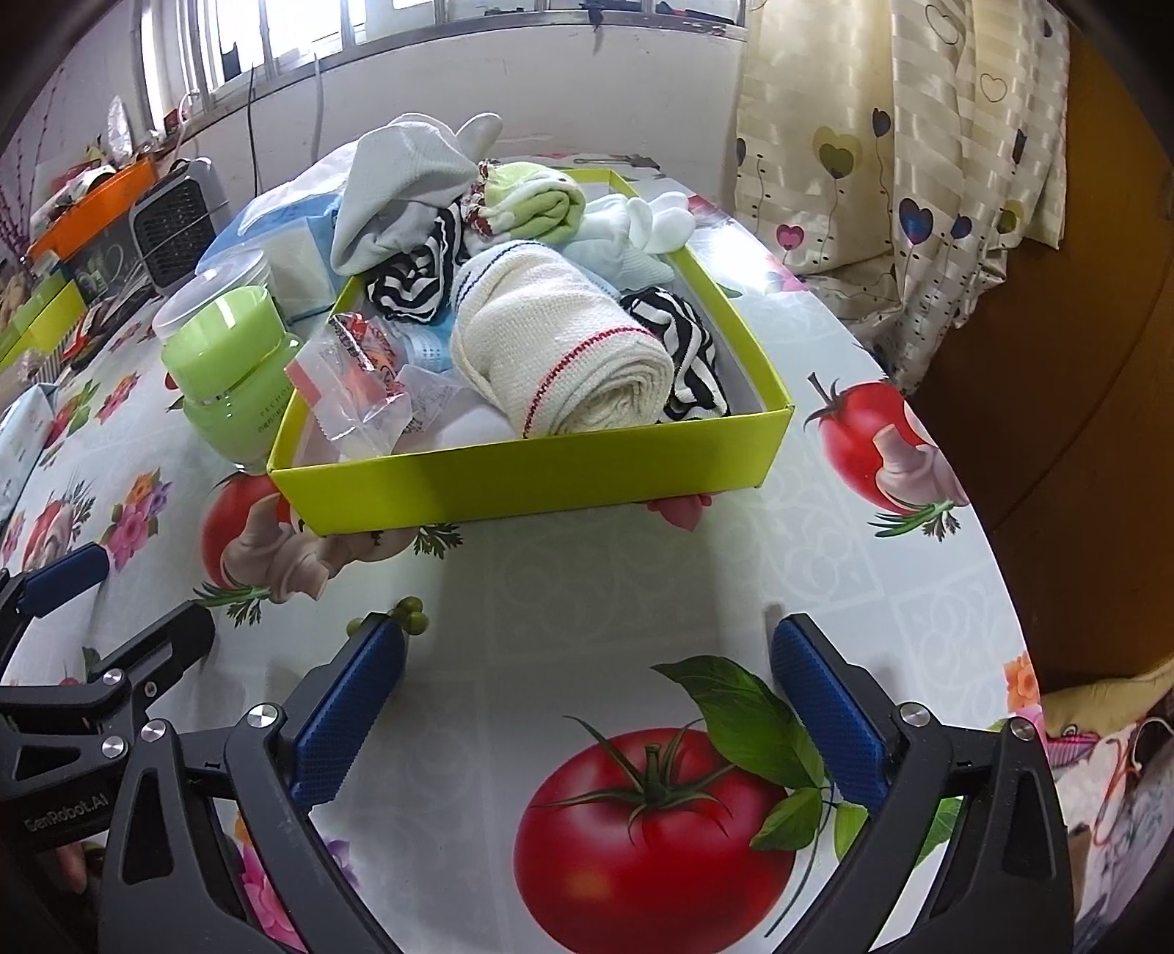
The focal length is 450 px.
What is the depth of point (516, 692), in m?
0.11
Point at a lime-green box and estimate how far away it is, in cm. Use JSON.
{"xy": [564, 472], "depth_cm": 11.9}
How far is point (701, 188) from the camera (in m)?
0.56
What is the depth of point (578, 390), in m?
0.10
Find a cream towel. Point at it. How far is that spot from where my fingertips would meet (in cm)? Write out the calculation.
Where the fingertips would meet: at (587, 617), depth ~ 12.9 cm
Cream towel: at (544, 346), depth ~ 10.4 cm
Forward = object depth - fingertip depth = 10.4 - 12.9 = -2.5 cm
Right of the fingertips ~ -1.1 cm
Down from the fingertips ~ -7.2 cm
Total distance = sqrt(forward**2 + right**2 + down**2) = sqrt((-2.5)**2 + (-1.1)**2 + (-7.2)**2) = 7.7 cm
